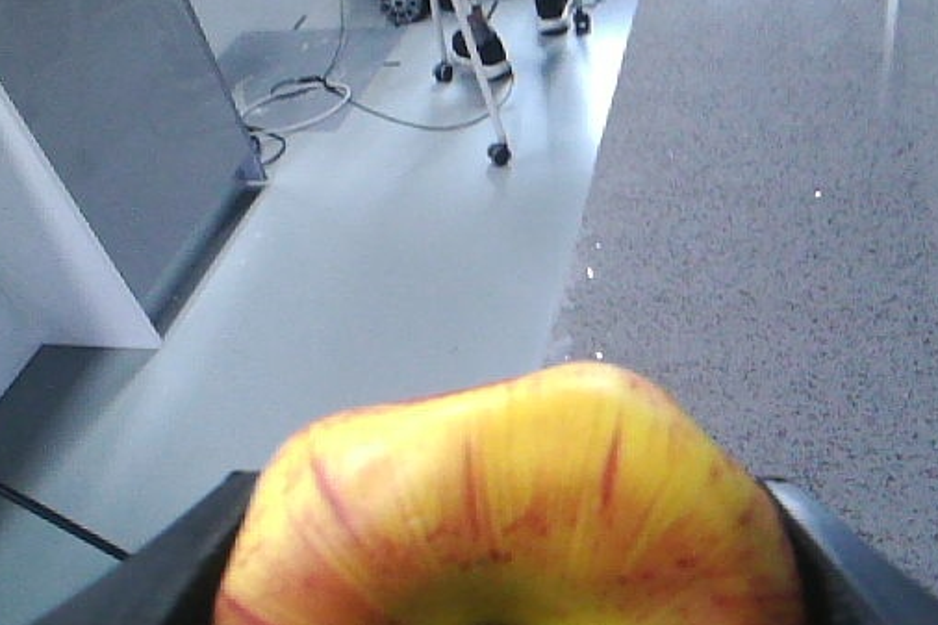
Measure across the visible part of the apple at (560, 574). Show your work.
Real size ≈ 5.9 cm
Edges: (225, 574), (798, 574)
Size in the image = 798 − 225 = 573 px
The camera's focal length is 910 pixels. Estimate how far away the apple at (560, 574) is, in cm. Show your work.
Depth = focal length × real size ÷ size in the image = 910 × 5.9 ÷ 573 = 9.4 cm
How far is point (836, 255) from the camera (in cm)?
66.4
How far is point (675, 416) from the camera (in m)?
0.097
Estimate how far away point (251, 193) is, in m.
2.491
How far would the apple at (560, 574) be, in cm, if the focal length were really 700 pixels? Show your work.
Depth = focal length × real size ÷ size in the image = 700 × 5.9 ÷ 573 = 7.2 cm
